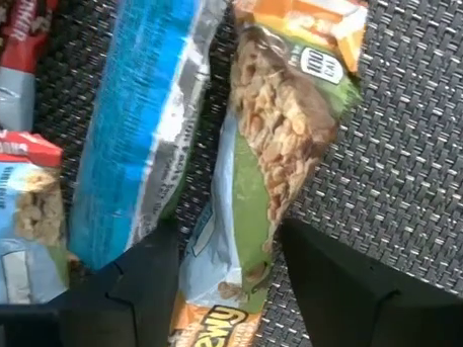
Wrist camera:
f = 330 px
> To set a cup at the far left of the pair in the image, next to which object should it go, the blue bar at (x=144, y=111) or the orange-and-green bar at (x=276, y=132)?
The blue bar.
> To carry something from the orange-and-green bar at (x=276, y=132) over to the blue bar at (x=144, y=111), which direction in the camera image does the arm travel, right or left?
Left.
